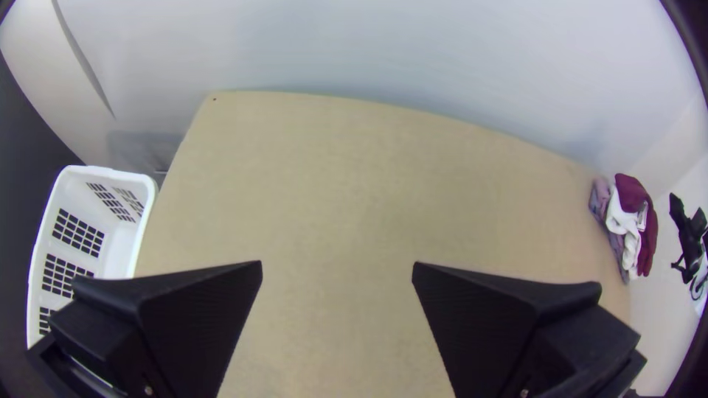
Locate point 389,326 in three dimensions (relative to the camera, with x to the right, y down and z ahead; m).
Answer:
(0.069, 0.161, 0.302)

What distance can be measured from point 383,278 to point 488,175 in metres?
0.286

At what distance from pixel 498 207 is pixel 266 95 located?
0.490m

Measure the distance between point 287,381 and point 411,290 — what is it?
207 mm

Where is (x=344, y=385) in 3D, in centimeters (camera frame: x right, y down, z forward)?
(1.1, 23.3, 26.5)

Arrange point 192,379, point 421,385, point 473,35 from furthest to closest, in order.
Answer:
point 473,35
point 421,385
point 192,379

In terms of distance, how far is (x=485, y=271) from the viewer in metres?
0.340

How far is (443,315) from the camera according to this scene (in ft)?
0.264

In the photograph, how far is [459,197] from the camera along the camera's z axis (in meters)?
0.393

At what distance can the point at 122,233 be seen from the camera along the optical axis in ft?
1.764

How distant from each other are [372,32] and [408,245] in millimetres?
350

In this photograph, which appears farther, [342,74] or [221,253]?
[342,74]

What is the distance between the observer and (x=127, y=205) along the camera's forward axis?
0.464m

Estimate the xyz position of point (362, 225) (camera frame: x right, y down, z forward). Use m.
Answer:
(0.037, 0.032, 0.361)

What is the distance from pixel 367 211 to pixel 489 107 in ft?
1.233

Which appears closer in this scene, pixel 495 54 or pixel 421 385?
pixel 421 385

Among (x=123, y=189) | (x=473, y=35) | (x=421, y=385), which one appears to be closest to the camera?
(x=421, y=385)

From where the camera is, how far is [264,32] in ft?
1.164

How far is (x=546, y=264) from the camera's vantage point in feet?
1.141

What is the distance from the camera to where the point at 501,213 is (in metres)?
0.386

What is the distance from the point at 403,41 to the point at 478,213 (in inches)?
12.61

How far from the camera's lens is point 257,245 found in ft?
1.109

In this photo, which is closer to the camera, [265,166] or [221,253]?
[221,253]
